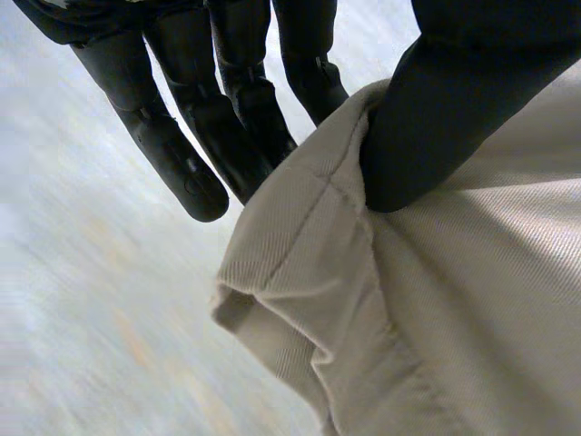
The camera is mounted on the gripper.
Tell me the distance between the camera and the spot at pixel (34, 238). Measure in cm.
58.6
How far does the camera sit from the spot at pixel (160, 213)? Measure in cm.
59.7
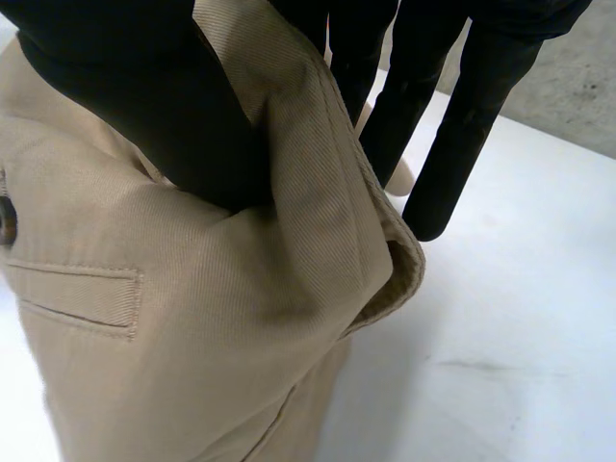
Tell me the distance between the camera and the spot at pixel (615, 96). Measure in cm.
50.3
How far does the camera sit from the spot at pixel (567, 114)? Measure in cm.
54.6
